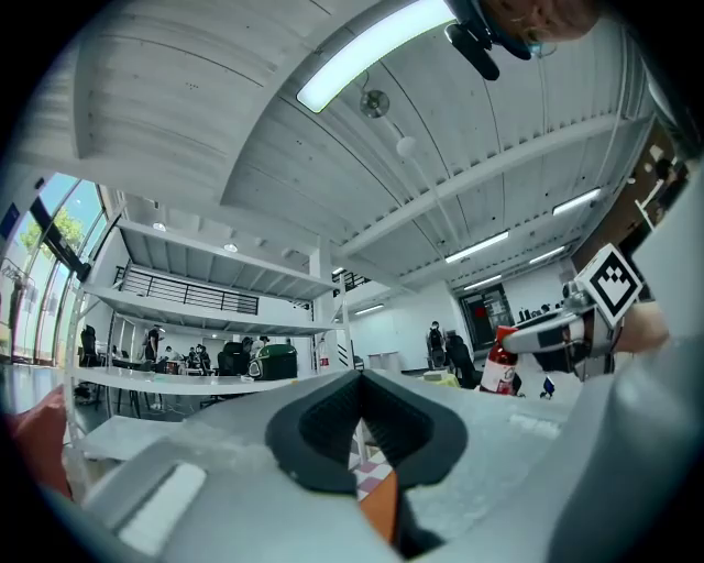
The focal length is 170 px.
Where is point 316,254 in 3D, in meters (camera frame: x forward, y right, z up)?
(2.278, -0.566, 0.426)

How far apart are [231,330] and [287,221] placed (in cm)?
151.3

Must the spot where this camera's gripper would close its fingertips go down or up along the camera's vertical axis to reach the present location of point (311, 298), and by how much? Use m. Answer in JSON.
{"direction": "down", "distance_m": 0.112}

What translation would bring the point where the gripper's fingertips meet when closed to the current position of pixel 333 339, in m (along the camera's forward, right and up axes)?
(1.743, -0.269, -0.579)

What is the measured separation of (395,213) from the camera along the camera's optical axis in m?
2.070

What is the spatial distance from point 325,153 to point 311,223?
1005mm

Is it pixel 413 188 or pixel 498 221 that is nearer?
pixel 413 188

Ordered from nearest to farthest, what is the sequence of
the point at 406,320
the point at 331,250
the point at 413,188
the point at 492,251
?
the point at 413,188, the point at 331,250, the point at 492,251, the point at 406,320

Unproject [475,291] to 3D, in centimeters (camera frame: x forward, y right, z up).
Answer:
(438.9, 360.6, -21.8)

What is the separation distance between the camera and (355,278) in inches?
201.14

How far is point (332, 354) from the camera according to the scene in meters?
1.768

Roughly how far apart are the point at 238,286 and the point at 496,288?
585.5 centimetres

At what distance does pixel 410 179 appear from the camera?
1.673 meters

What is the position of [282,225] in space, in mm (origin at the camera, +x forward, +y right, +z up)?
(1965, -957, 759)

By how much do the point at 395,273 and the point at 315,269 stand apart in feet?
7.521

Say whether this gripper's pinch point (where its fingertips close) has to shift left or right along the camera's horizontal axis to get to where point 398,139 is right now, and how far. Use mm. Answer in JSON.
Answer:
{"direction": "right", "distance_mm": 333}

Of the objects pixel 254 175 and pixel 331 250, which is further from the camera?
pixel 331 250

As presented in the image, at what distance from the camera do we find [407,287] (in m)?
4.204

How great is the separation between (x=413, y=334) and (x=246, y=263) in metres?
4.198

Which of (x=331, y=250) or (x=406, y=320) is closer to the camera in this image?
(x=331, y=250)

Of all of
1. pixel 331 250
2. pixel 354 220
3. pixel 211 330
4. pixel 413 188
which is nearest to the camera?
pixel 211 330

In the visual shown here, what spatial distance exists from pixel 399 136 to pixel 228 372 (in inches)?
125.13

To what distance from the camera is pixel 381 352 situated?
15.275 feet

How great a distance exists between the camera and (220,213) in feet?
4.650

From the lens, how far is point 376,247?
2.898 m

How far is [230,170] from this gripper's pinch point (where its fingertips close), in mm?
1821

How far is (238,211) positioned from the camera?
61.00 inches
